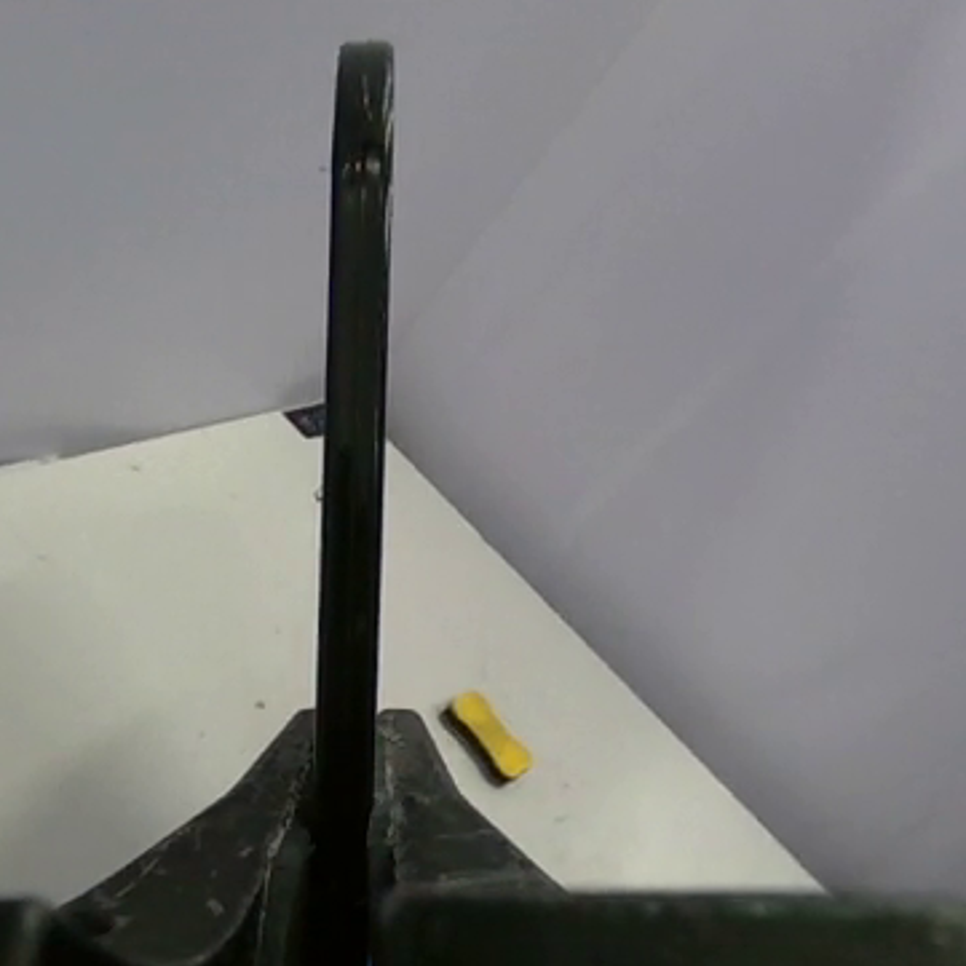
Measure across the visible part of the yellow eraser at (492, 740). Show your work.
True size ≈ 7.4 cm
Edges: (454, 698), (522, 773)
Apparent size = sqrt((522 - 454)^2 + (773 - 698)^2) = 101 px
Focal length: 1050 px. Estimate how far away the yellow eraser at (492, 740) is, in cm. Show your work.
Depth = focal length * true size / apparent size = 1050 * 7.4 / 101 = 76.9 cm
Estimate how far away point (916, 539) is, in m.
0.870
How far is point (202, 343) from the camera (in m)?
0.747
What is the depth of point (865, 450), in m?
0.868
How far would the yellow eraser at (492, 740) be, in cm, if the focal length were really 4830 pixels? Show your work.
Depth = focal length * true size / apparent size = 4830 * 7.4 / 101 = 353.9 cm
